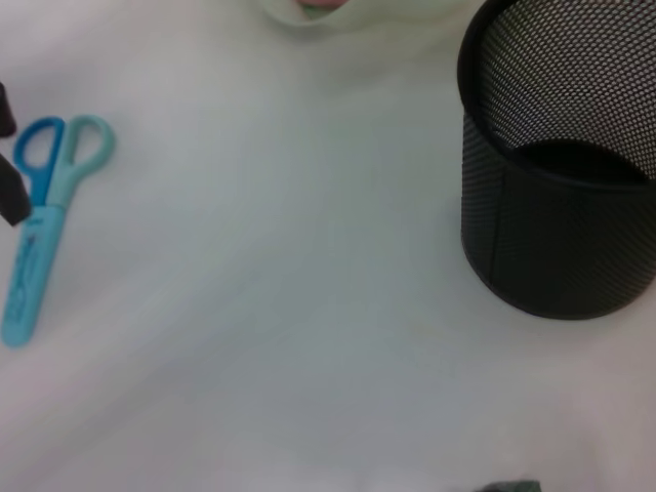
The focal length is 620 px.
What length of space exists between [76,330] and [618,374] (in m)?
0.22

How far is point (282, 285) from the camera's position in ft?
0.88

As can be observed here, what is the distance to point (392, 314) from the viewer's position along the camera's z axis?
0.25m

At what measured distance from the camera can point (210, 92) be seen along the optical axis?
32.5 centimetres

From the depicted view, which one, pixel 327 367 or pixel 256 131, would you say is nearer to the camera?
pixel 327 367

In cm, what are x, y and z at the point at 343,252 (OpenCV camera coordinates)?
(0.4, 0.2, 27.0)

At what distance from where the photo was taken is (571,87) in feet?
0.75

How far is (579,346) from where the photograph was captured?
9.27 inches

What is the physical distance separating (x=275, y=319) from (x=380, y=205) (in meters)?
0.07

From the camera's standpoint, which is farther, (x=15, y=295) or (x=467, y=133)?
(x=15, y=295)

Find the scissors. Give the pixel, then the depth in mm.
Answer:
[45,220], 298 mm

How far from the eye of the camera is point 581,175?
261 millimetres

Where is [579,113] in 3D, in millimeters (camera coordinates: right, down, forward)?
(95, -52, 243)

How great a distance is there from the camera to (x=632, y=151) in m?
0.25

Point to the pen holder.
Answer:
(559,174)

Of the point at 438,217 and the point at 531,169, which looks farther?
the point at 438,217

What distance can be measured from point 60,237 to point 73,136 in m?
0.06

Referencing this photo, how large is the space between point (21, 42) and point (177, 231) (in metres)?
0.18

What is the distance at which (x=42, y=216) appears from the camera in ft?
0.98
